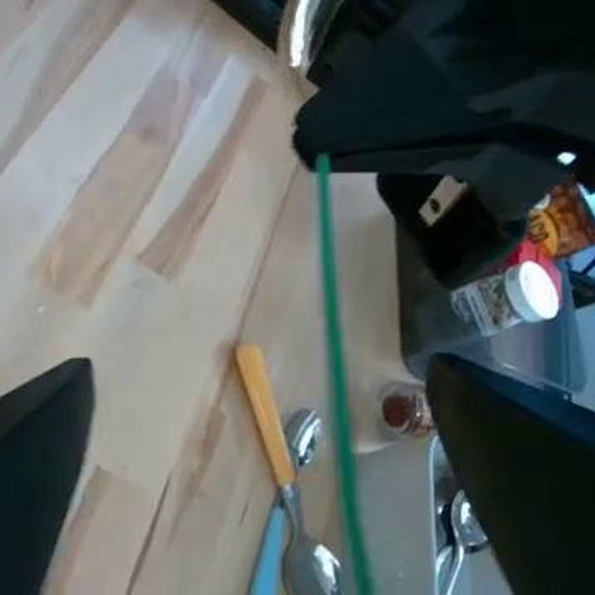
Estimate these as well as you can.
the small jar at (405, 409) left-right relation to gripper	Right
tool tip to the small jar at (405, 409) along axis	25.1 centimetres
